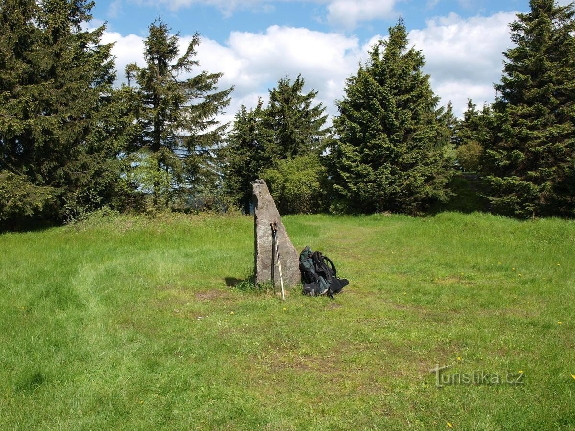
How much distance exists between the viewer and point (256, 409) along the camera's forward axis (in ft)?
11.5

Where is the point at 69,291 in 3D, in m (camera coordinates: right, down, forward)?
(-3.93, 1.38, 6.90)

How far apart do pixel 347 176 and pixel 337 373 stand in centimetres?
1820

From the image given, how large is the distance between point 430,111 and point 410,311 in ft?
65.5

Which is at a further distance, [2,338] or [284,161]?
[284,161]

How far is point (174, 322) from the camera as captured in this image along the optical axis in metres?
5.82

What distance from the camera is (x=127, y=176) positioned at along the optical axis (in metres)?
21.3

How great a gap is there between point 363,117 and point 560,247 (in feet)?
40.9

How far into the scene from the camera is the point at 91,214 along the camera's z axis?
56.5 ft

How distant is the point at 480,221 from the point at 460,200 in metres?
6.45

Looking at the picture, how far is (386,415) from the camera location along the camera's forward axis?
343cm

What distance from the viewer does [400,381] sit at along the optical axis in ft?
13.1

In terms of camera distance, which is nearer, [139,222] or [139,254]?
[139,254]

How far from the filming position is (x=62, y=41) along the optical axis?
62.4 ft

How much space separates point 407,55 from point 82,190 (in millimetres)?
19015

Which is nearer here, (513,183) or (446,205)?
(513,183)

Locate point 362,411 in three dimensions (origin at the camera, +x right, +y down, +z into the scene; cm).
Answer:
(68, 179, 348)

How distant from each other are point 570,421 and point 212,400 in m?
3.14

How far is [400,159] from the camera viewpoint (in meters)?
20.7

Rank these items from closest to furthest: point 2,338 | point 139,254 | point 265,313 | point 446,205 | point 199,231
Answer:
point 2,338 → point 265,313 → point 139,254 → point 199,231 → point 446,205

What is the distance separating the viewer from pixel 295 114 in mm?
29703

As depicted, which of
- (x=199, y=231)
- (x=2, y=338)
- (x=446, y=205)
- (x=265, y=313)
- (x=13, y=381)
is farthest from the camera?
(x=446, y=205)

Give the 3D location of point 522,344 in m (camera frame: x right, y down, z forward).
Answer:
(2.94, 1.61, 4.78)
